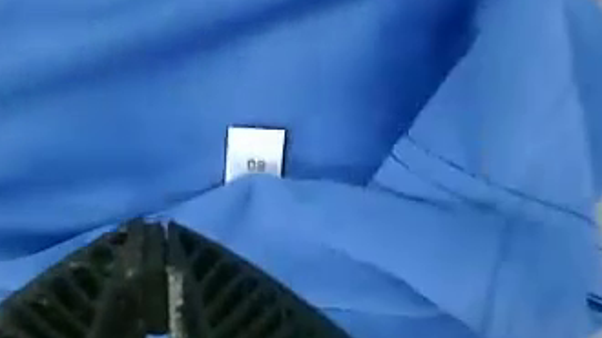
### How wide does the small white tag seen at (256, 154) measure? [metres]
about 0.016 m

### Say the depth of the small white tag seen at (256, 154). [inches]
about 8.8 in

